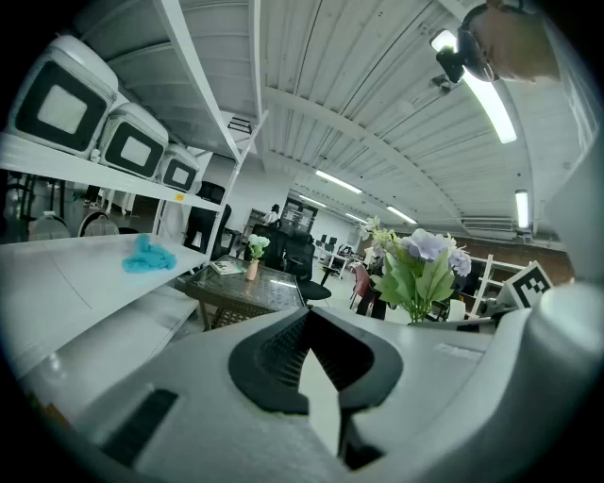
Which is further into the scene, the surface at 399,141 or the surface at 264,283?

Between the surface at 399,141 and the surface at 264,283, the greater distance from the camera belongs to the surface at 399,141.

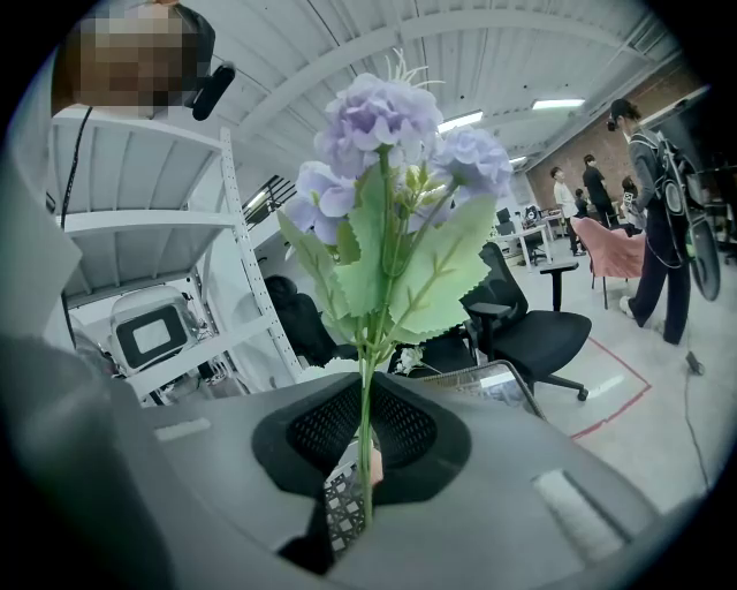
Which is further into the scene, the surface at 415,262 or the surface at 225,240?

Between the surface at 415,262 and the surface at 225,240, the greater distance from the camera belongs to the surface at 225,240.

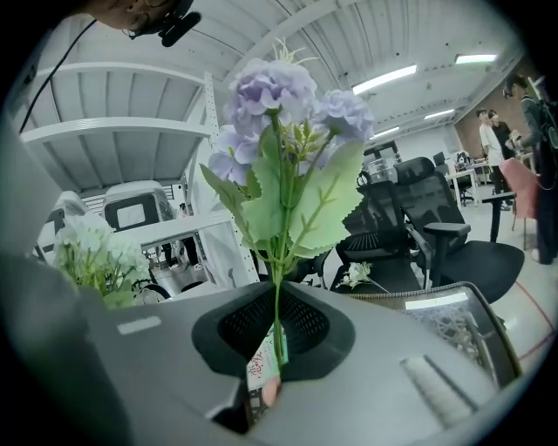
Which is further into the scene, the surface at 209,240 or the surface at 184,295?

Between the surface at 209,240 and the surface at 184,295, the greater distance from the camera belongs to the surface at 209,240.

